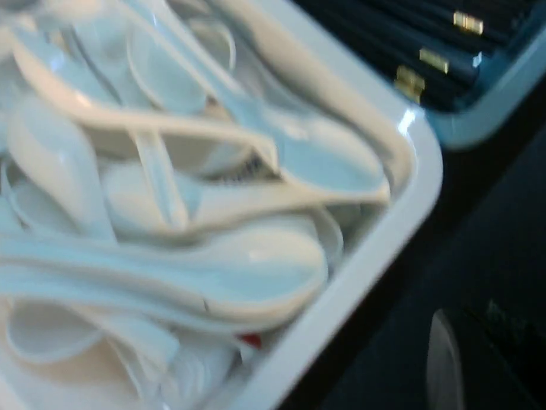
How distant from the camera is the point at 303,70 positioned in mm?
305

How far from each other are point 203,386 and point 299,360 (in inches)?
2.95

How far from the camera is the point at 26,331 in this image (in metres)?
0.26

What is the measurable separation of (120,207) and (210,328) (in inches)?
3.06

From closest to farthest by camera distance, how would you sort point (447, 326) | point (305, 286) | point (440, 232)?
1. point (447, 326)
2. point (305, 286)
3. point (440, 232)

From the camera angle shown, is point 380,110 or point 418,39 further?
point 418,39

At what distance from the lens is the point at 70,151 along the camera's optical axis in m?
0.28

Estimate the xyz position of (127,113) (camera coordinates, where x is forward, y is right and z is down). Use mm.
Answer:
(284, -77, -49)

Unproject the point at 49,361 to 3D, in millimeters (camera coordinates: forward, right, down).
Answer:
(258, -108, 75)

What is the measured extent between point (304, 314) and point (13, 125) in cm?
17.8

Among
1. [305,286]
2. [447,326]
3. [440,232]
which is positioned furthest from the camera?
[440,232]

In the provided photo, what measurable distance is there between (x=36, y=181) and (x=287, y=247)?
0.14 meters

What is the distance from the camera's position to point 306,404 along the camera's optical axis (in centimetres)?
31.2

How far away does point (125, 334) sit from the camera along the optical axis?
273 mm

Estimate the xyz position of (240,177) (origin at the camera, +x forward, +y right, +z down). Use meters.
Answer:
(0.280, -0.017, -0.014)

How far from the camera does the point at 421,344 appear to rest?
0.32 metres

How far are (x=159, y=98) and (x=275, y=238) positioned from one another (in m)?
0.10

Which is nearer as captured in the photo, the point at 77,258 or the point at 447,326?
the point at 447,326

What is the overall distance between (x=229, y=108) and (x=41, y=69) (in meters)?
0.10

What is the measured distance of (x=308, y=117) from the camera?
0.28m

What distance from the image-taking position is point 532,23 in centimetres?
36.3

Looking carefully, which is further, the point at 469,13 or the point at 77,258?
the point at 469,13

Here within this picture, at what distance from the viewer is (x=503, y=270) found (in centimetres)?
32.7
